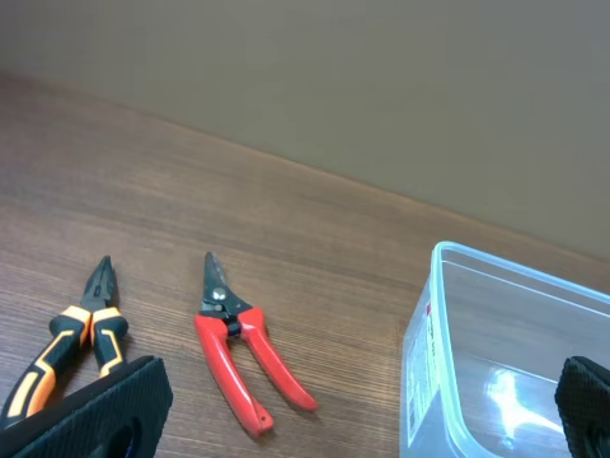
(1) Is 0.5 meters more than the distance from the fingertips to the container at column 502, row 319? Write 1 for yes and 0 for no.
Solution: 1
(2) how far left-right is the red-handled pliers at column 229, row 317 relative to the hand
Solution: 0.103 meters to the left
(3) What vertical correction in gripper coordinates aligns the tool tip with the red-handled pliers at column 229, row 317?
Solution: 0.122 meters down
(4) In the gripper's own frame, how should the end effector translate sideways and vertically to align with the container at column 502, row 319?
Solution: 0.115 meters to the right, then 0.150 meters down
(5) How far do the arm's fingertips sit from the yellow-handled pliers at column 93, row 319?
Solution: 0.241 meters
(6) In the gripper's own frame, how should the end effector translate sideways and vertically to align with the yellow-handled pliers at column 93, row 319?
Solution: 0.174 meters to the left, then 0.094 meters down
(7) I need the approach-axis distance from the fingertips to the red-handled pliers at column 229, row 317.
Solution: 0.177 meters
